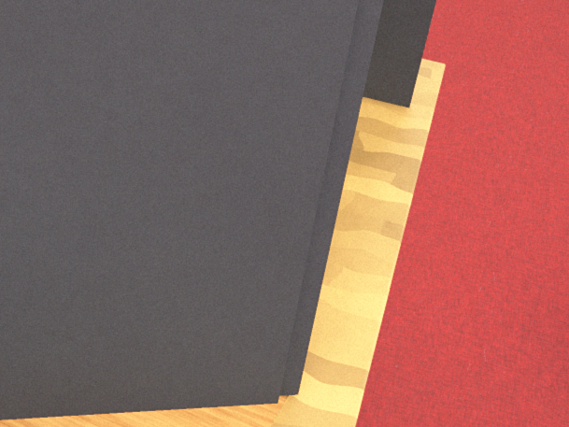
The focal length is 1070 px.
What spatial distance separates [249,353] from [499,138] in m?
1.847

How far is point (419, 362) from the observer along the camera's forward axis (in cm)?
185.1

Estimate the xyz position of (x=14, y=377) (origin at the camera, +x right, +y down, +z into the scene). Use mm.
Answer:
(-166, 100, 652)

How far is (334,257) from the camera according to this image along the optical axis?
0.844 metres

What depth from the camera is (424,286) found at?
200.7 cm

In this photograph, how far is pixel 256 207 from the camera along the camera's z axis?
60.4 centimetres

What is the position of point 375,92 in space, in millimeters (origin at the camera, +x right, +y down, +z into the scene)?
(86, -115, 1025)

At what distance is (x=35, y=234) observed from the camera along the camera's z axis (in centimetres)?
58.4

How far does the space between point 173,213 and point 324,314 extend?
0.230 meters

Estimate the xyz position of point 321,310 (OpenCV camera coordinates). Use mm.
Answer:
(28, 72, 795)

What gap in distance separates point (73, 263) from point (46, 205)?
4.5 centimetres

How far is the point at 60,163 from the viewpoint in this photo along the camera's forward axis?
1.828 ft

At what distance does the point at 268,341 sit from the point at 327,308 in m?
0.128

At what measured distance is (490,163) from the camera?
7.724 ft

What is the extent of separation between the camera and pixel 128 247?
604mm

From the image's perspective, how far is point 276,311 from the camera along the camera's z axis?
66.1 centimetres
